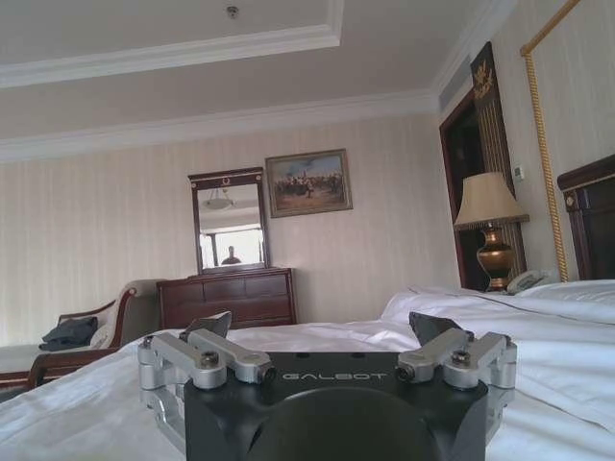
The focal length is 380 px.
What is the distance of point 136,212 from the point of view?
12.268 feet

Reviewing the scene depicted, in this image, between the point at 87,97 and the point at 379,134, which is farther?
the point at 379,134

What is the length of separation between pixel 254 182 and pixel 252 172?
10.3 centimetres

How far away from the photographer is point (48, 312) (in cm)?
367.4

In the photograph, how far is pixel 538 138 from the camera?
6.895ft

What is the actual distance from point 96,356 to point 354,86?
9.762ft

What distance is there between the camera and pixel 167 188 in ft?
12.301

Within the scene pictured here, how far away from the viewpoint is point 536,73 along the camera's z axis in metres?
2.071

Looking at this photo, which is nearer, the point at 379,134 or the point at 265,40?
the point at 265,40

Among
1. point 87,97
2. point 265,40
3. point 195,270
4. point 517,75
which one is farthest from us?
point 195,270

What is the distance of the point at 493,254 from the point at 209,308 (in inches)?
86.19

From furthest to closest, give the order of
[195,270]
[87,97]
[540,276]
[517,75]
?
[195,270] > [87,97] > [517,75] > [540,276]

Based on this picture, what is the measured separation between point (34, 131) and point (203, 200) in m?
1.800

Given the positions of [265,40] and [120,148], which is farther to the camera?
[120,148]

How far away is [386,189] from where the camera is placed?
3.662 metres

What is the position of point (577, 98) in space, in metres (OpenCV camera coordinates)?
(1.311, -0.645, 1.788)

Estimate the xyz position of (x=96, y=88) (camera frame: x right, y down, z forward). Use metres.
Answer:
(-1.677, -1.170, 3.026)

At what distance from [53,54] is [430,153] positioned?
3.250m

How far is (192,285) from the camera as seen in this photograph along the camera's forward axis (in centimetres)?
317.1

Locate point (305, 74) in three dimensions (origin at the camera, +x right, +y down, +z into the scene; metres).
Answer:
(0.015, -1.342, 3.174)

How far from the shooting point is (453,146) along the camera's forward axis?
138.31 inches

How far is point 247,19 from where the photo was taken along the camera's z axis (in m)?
2.583

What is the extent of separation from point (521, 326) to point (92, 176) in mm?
4077
